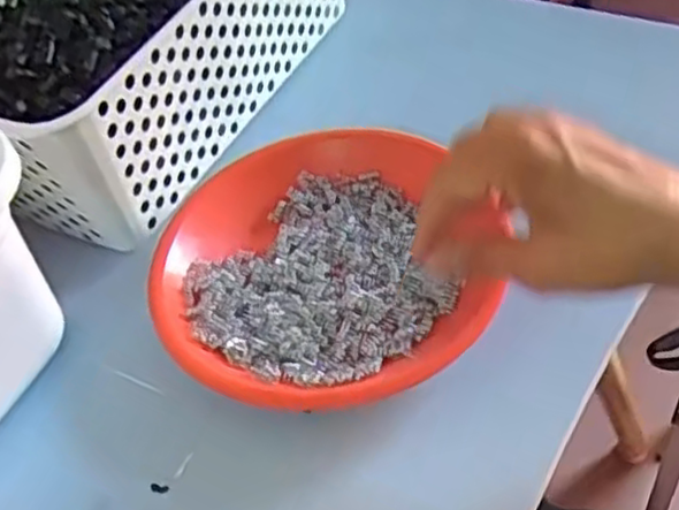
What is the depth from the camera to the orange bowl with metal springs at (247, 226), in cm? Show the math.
Edge pixels: (147, 281), (506, 283)
True size across the line of sight: about 19.9 cm
Size in the image = sqrt((506 - 147)^2 + (283 - 281)^2) = 359 px
Focal length: about 800 px
Depth = focal length * true size / size in the image = 800 * 19.9 / 359 = 44.3 cm
